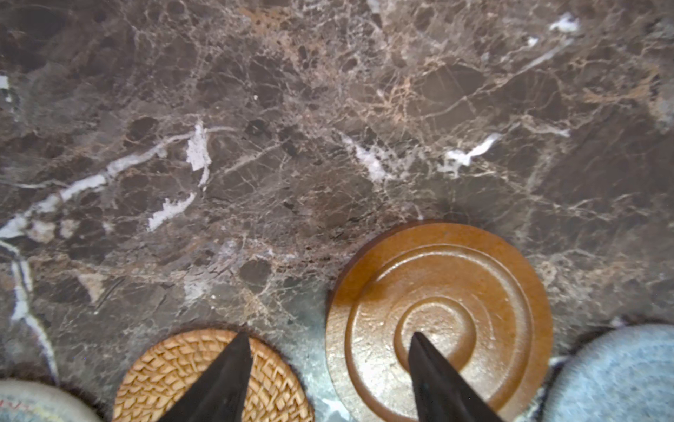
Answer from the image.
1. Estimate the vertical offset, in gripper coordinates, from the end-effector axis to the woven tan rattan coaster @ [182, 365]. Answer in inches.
Move 1.3in down.
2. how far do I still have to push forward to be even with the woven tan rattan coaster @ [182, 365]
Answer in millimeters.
15mm ahead.
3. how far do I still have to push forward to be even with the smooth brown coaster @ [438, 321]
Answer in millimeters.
19mm ahead.
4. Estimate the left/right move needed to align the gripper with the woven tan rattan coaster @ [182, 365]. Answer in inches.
My estimate is 2.9in to the left.
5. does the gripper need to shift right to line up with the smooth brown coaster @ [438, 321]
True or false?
True
